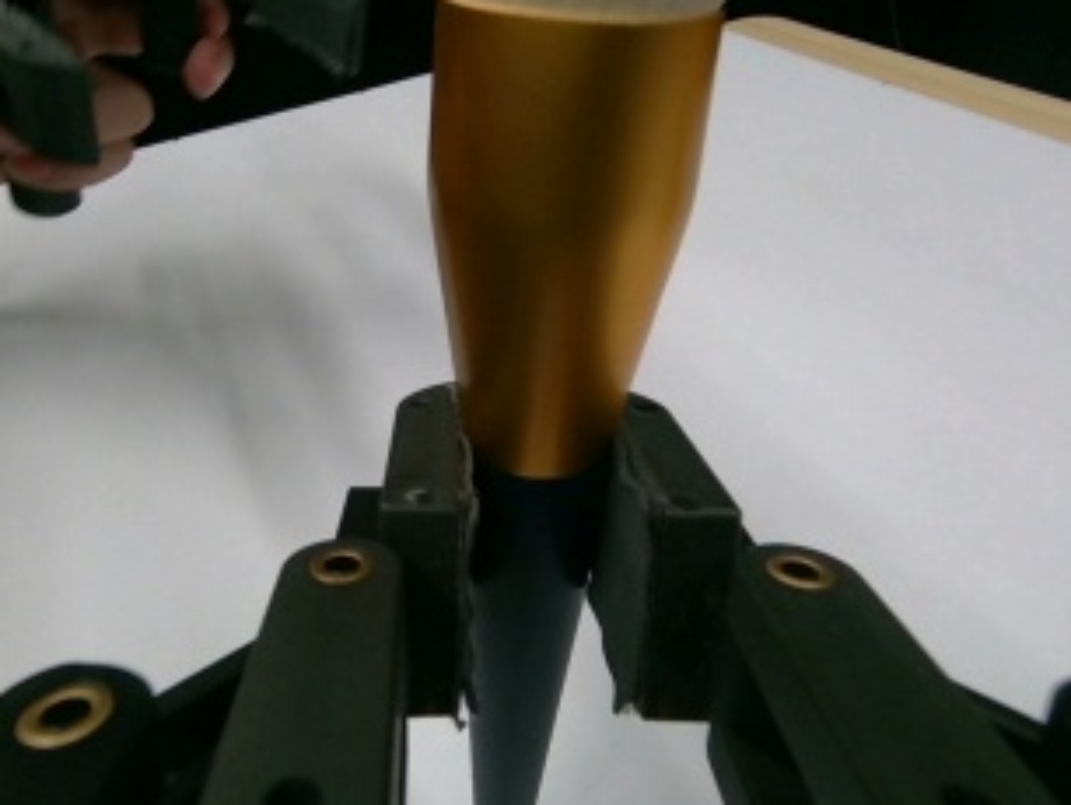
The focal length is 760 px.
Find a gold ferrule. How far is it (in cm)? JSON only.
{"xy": [568, 99], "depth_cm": 5.7}
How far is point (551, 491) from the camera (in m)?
0.082
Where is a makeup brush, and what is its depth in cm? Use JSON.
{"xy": [579, 47], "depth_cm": 5.5}
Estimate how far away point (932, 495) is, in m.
0.218
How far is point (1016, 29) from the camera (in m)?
1.180
